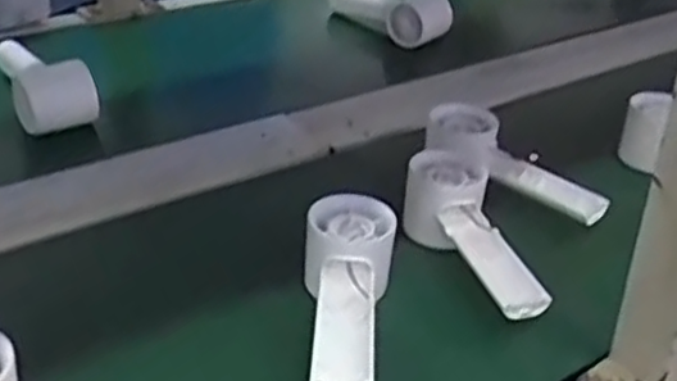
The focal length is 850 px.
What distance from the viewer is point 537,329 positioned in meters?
0.533

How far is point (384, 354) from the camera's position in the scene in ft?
1.754

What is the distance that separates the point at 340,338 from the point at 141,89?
661mm

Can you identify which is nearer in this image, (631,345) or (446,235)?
(631,345)

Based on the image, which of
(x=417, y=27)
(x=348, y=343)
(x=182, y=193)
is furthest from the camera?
(x=417, y=27)

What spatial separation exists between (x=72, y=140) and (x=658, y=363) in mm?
526

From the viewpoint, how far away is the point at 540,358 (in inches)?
20.80

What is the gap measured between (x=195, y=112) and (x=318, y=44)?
18.3 cm

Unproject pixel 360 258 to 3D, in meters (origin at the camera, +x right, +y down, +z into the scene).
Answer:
(0.014, 0.043, 0.542)

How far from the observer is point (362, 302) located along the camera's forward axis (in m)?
0.510

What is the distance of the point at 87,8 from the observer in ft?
3.226

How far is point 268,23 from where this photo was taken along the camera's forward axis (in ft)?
3.618

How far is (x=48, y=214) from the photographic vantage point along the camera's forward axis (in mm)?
621

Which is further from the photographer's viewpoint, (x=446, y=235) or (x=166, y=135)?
(x=166, y=135)

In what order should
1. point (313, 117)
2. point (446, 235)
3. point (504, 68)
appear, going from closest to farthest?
point (446, 235)
point (313, 117)
point (504, 68)

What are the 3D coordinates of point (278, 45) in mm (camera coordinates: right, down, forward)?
(-77, -188, 1102)

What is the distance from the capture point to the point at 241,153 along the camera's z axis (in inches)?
28.72

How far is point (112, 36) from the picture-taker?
3.371 ft

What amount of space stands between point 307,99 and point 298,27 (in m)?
0.093

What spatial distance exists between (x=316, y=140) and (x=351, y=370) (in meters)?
0.323

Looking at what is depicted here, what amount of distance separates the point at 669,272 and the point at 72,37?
0.753m

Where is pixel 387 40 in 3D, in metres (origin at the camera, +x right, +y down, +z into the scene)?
(0.060, -0.183, 1.033)

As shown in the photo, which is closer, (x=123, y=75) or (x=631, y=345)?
(x=631, y=345)
